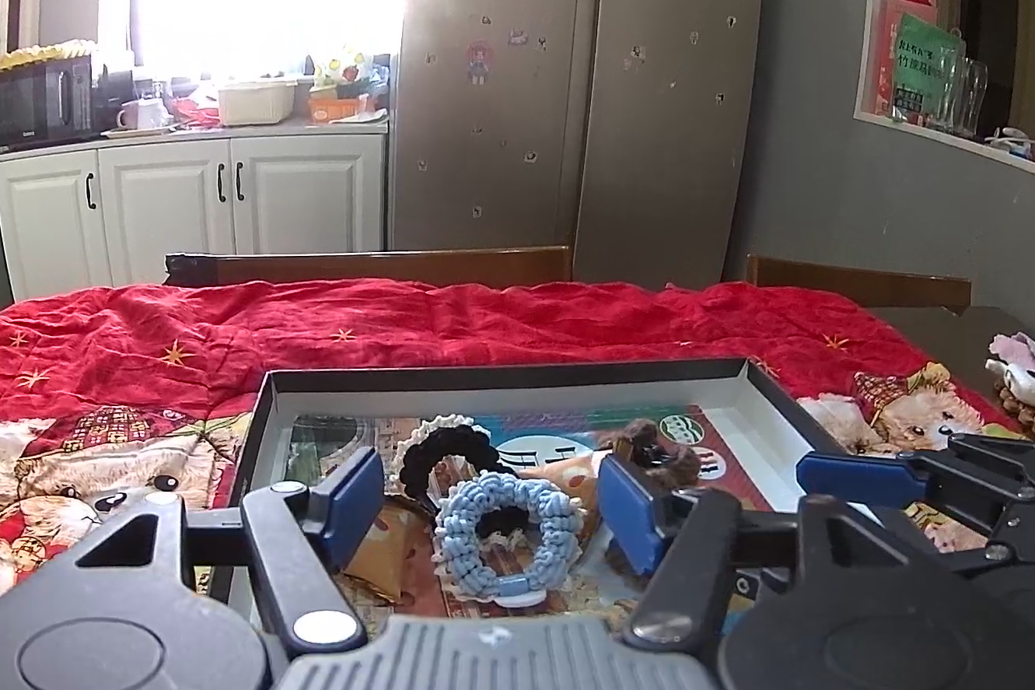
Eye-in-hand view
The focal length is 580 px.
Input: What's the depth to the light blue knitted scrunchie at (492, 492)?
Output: 24.8 cm
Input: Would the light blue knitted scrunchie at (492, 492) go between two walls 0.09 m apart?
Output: yes
